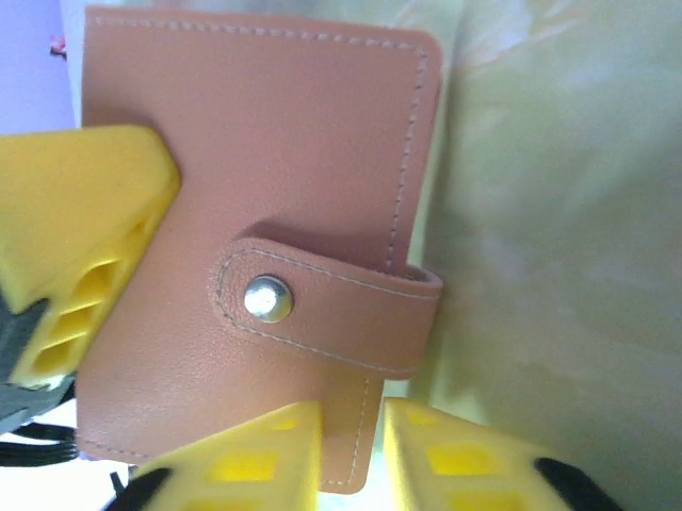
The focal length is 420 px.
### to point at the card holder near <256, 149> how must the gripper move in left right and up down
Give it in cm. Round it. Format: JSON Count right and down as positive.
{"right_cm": -2, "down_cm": -6}

